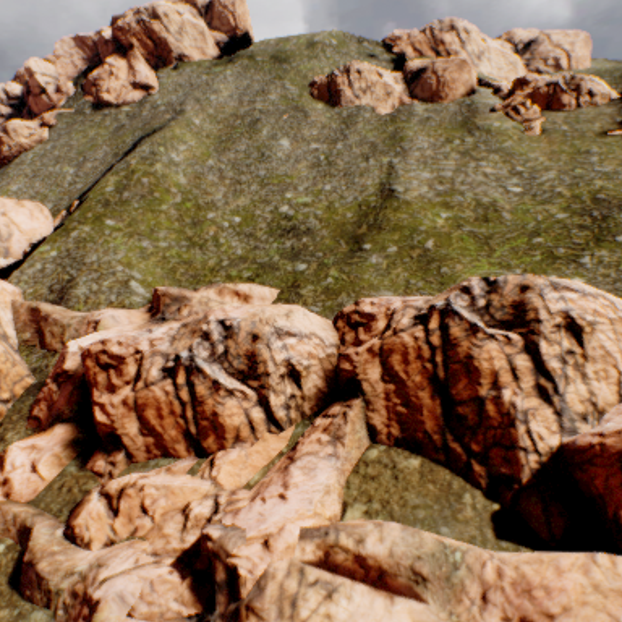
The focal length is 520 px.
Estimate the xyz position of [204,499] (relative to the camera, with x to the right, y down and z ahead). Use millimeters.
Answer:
(-5857, 10380, 27437)

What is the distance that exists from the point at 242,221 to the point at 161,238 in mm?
9672

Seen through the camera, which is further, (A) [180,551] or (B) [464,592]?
(A) [180,551]

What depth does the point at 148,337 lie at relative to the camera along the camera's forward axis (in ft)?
113

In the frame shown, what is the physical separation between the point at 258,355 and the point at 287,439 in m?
5.57

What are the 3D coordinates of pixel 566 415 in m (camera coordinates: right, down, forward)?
(12.64, 5.29, 26.46)

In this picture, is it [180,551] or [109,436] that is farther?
[109,436]

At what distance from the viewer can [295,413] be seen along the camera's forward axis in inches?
1289

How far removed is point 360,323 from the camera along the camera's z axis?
3520 centimetres

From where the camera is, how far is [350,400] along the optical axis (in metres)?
31.4

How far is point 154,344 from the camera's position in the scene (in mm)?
34343

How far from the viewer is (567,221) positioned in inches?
1923

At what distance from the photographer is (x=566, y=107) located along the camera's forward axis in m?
72.0

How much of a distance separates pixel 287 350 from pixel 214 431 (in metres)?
6.85

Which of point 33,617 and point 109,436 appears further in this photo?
point 109,436

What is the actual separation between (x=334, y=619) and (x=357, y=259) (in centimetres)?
3466

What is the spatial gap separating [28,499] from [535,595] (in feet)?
93.8

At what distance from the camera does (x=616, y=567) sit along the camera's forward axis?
20.0 metres

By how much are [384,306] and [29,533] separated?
25.6 m

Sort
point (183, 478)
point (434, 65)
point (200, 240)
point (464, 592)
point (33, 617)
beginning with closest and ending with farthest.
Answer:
point (464, 592) < point (33, 617) < point (183, 478) < point (200, 240) < point (434, 65)

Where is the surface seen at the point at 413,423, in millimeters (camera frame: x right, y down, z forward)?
(5669, 6351, 29013)

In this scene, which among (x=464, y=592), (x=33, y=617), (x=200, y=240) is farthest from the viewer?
(x=200, y=240)

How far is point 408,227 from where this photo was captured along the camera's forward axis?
51726 millimetres
